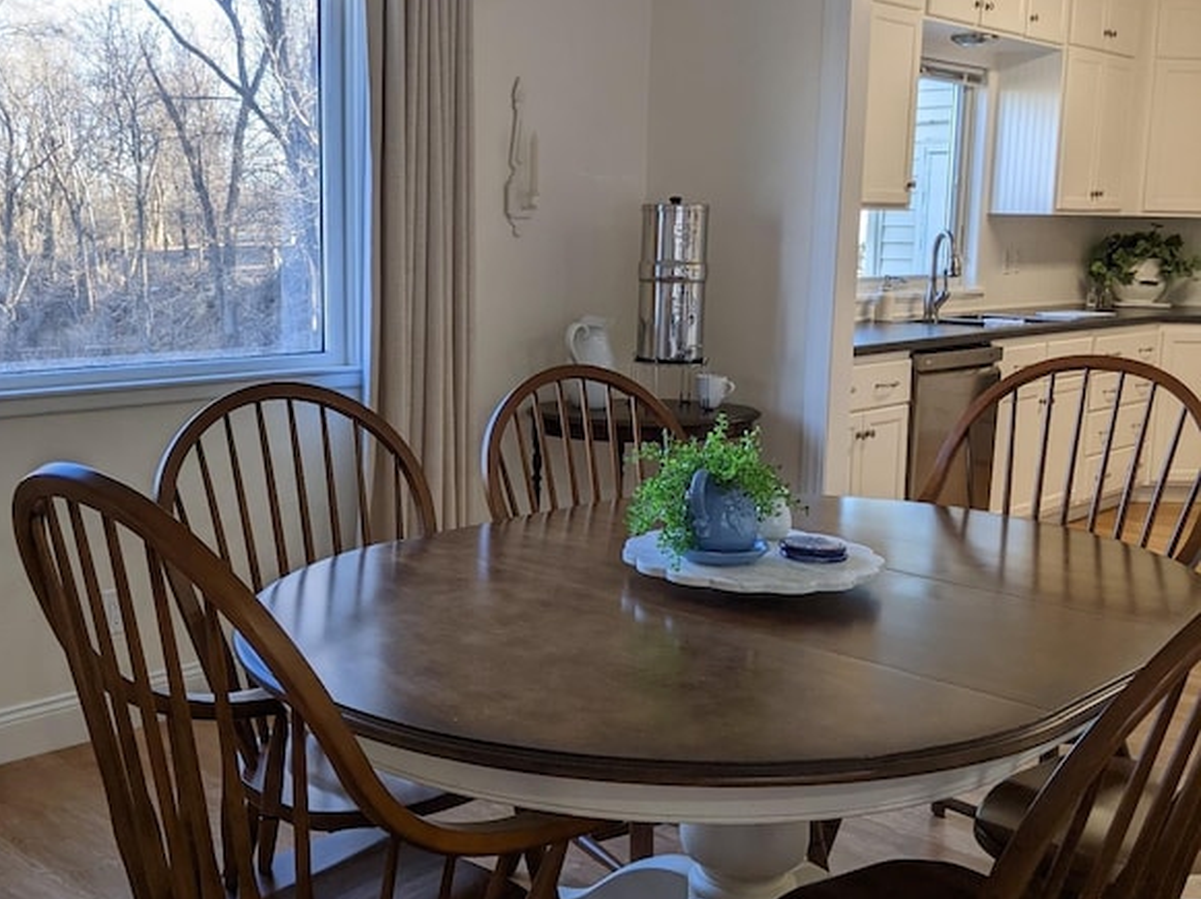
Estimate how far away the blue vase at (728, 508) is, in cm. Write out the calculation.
Endpoints: (706, 471), (706, 555)
True span ≈ 12.9 cm
Apparent span = 555 - 471 = 84 px
Focal length ≈ 1390 px
Depth = focal length * true span / apparent span = 1390 * 12.9 / 84 = 213.5 cm
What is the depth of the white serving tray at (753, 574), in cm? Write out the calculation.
Endpoints: (621, 559), (879, 574)
True span ≈ 38.8 cm
Apparent span = sqrt((879 - 621)^2 + (574 - 559)^2) = 258 px
Depth = focal length * true span / apparent span = 1390 * 38.8 / 258 = 209.0 cm
